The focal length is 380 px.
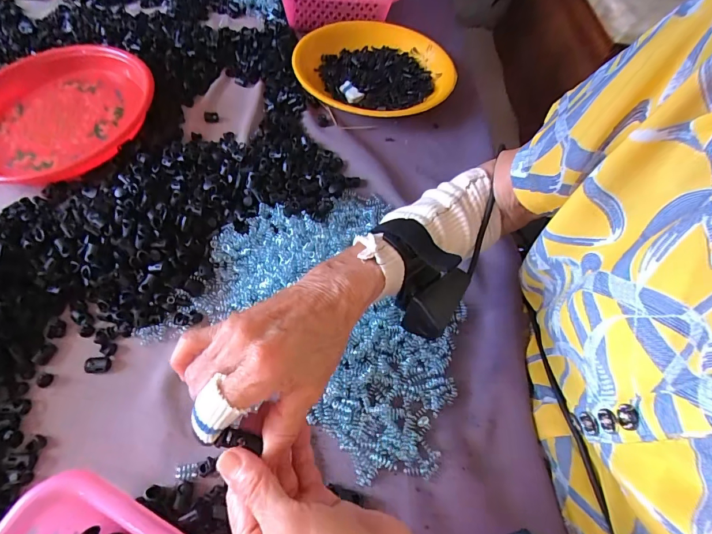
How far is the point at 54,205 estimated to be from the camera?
1.361 ft

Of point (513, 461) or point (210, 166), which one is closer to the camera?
point (513, 461)

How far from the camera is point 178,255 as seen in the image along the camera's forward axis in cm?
37.8

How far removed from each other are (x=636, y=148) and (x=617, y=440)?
0.583ft

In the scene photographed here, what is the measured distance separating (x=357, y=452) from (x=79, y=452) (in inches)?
9.24

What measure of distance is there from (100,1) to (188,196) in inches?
21.73

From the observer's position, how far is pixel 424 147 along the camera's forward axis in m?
0.52

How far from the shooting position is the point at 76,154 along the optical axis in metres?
0.44

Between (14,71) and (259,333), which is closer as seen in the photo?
(259,333)

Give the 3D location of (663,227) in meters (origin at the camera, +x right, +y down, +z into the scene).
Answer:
(0.169, -0.023, 0.222)

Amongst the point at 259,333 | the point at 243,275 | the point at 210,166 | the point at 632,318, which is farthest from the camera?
the point at 210,166

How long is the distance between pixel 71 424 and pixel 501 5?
1.87 m

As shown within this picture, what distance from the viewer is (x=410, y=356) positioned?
378 millimetres

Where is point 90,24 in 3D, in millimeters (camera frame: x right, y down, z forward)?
(-419, -382, 544)

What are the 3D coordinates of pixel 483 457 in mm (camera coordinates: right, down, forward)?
(105, 159, 335)

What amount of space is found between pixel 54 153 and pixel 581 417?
24.40 inches

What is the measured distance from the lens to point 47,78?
0.49 meters

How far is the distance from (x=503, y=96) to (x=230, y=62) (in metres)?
1.02

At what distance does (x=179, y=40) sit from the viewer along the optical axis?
55.1 centimetres

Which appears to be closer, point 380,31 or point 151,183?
point 151,183

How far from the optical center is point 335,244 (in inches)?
15.86

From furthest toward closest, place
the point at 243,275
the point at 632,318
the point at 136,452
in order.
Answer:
the point at 243,275
the point at 136,452
the point at 632,318

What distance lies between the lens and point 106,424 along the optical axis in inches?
12.64
